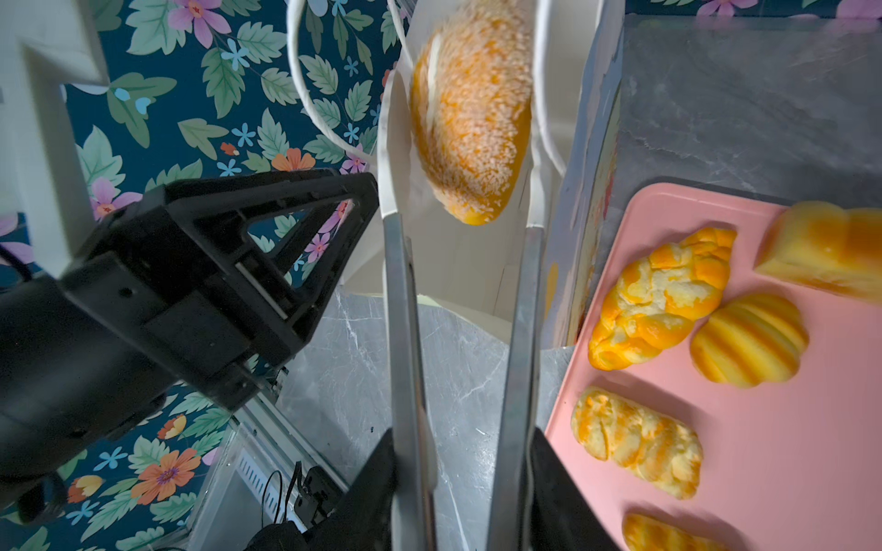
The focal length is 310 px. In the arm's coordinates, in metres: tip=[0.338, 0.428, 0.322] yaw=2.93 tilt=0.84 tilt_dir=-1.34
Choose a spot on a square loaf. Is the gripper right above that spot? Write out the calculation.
Square loaf: at (821, 248)
Where the gripper would land: (458, 442)
Offset right in the picture: about 0.203 m
Offset up in the picture: about 0.098 m
Picture right, in the arm's axes = (cos(yaw), sin(yaw)) = (cos(2.93), sin(2.93)) = (-0.978, 0.210)
Picture up, in the arm's axes = (-sin(yaw), cos(yaw)) = (-0.210, -0.978)
Move = offset right * picture right + offset up * picture up = 0.203 * (-0.978, 0.210) + 0.098 * (-0.210, -0.978) = (-0.219, -0.053) m
Goal = tip + move = (0.338, 0.428) + (-0.219, -0.053) = (0.119, 0.375) m
Length of the move = sqrt((-0.219)^2 + (-0.053)^2) = 0.225 m
Lined up (within 0.02 m)? 0.225 >= 0.02, so no
